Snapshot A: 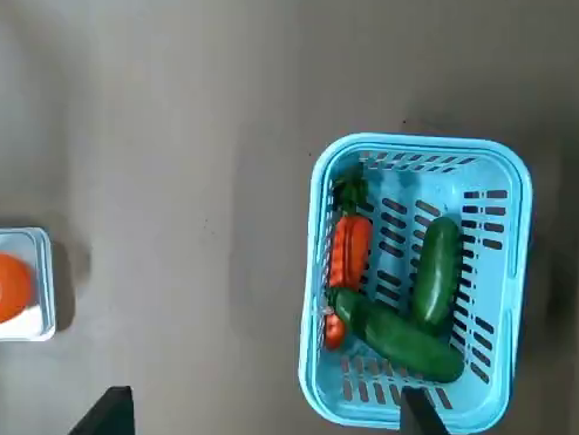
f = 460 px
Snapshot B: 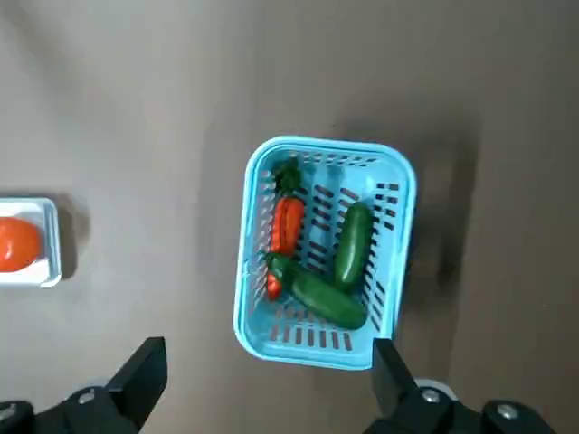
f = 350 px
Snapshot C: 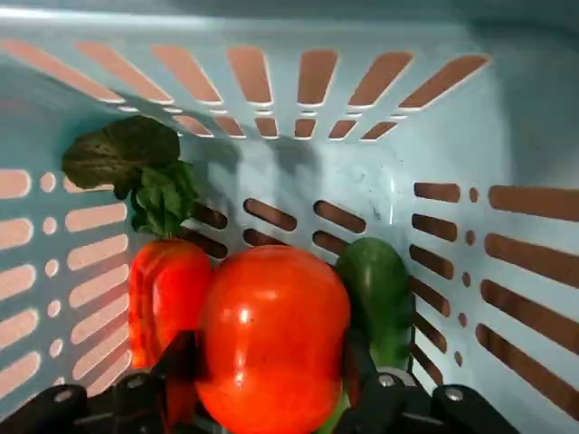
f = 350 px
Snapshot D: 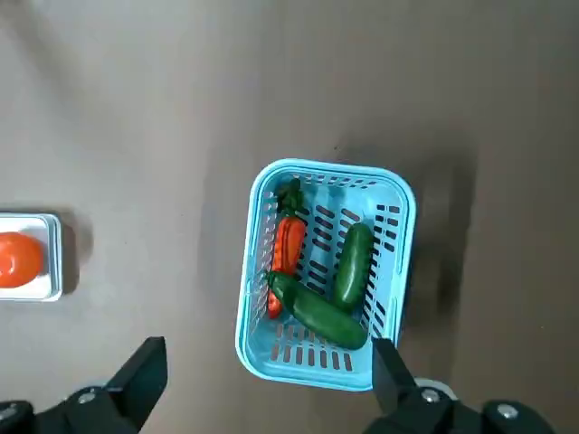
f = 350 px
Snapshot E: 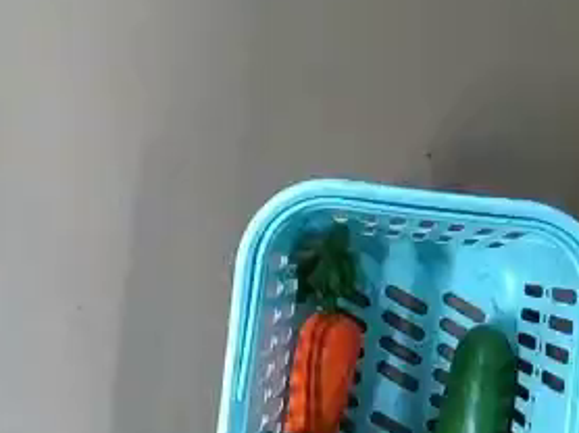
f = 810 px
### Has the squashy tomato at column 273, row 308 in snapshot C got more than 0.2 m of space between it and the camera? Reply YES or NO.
NO.

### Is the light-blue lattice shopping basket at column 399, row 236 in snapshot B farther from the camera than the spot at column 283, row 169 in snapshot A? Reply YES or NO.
NO.

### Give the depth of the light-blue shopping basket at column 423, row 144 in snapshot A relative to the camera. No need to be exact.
Roughly 0.41 m.

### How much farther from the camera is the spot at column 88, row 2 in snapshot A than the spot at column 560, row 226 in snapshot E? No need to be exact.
0.17 m.

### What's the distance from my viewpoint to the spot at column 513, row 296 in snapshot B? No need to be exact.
Roughly 0.56 m.

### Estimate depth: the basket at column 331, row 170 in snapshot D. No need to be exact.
Roughly 0.42 m.

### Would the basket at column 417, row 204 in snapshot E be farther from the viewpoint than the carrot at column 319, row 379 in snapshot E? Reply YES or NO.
NO.

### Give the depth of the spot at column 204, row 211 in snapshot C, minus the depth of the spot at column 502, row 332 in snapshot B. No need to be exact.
-0.36 m.

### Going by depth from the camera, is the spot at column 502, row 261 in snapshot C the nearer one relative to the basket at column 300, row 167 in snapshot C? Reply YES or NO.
YES.

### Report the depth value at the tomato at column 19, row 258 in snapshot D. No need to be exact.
Roughly 0.51 m.

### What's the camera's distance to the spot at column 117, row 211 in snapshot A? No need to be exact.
Roughly 0.59 m.

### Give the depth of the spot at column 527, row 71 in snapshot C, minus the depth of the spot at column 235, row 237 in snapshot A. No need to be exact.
-0.50 m.

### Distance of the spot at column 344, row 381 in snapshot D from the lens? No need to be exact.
Roughly 0.43 m.

